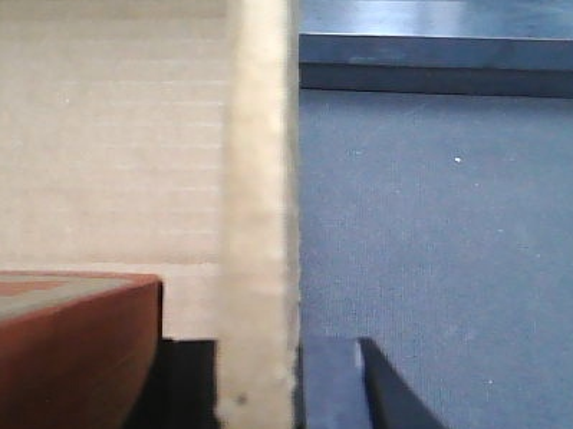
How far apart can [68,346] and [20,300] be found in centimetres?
1.4

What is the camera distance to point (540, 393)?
0.547 m

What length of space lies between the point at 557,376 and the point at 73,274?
43.0 cm

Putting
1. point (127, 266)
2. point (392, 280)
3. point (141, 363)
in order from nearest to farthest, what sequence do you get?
point (141, 363)
point (127, 266)
point (392, 280)

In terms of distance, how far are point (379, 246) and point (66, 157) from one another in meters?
0.405

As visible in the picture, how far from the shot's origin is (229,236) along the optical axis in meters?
0.075

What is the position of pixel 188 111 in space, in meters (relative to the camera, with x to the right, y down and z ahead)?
(-0.037, -0.040, 0.270)

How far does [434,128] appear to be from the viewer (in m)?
0.690

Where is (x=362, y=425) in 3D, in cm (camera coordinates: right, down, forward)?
(0.9, 2.6, 8.8)

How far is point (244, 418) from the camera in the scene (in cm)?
7.4

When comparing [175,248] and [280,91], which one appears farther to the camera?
[175,248]

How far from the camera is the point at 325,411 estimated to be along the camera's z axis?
0.089m

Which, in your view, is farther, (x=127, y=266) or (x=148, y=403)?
(x=127, y=266)

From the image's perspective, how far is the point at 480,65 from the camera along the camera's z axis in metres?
0.671

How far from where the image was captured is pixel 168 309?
0.261 metres

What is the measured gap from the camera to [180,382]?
0.316 feet

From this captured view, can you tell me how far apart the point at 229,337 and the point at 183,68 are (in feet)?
0.691

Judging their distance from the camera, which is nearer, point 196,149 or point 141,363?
point 141,363

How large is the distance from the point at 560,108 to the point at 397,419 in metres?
0.674

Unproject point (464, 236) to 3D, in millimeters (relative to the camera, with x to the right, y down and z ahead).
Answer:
(157, 19, 632)

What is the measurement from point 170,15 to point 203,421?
21.2cm

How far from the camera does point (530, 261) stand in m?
0.614

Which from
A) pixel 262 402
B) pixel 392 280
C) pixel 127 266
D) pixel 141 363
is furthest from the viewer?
pixel 392 280
